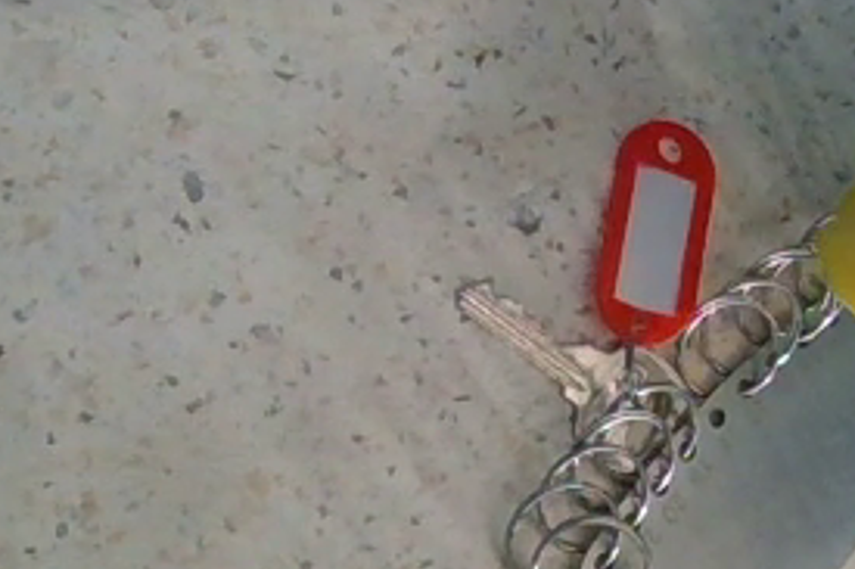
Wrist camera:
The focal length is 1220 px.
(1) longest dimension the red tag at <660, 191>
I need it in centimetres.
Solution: 4.8 cm.
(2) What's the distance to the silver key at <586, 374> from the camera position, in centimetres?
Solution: 24.2 cm.
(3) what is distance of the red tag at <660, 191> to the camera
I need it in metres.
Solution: 0.255 m.
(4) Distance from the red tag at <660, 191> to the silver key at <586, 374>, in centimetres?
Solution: 4.2 cm.
